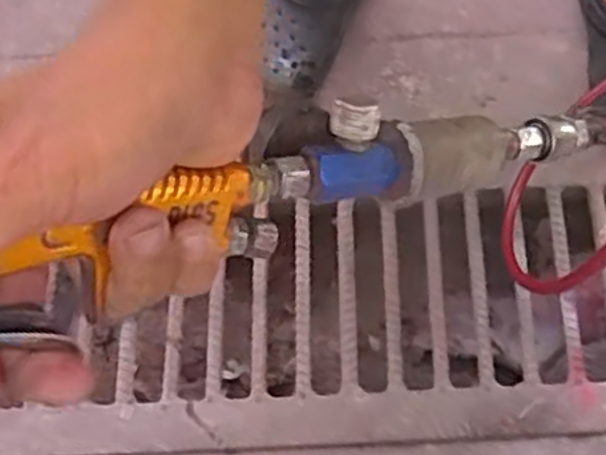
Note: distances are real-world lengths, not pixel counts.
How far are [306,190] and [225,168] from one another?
3.7 centimetres

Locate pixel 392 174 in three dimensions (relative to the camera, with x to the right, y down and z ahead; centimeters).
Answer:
(3.9, -2.3, 34.1)

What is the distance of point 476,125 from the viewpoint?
0.361 m

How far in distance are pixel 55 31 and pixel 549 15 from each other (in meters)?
0.637

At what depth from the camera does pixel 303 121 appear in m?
0.344

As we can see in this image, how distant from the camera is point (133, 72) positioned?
25.4 cm

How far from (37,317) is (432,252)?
0.690 metres

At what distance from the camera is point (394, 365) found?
2.993ft

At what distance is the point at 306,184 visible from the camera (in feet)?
1.054

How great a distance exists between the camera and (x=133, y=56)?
0.256m

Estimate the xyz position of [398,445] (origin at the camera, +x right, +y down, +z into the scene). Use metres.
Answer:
(0.105, 0.228, 0.884)

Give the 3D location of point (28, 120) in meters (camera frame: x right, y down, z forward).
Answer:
(-0.077, -0.032, 0.246)

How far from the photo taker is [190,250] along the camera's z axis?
291 millimetres

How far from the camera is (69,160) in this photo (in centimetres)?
24.1

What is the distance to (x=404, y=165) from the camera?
0.338 metres
